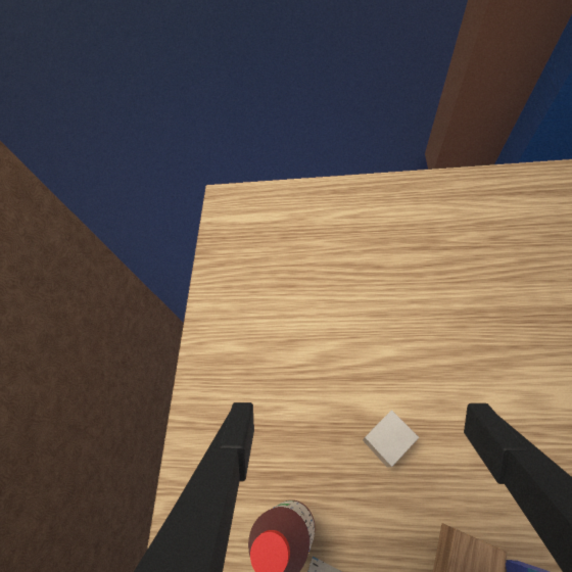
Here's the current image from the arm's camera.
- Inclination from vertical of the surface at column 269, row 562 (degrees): 90 degrees
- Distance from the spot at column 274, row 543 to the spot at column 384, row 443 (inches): 7.3 inches
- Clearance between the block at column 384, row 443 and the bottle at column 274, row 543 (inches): 4.1 inches
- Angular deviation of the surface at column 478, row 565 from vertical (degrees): 90 degrees
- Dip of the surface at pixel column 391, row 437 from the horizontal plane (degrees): 0 degrees
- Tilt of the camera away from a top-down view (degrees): 28 degrees
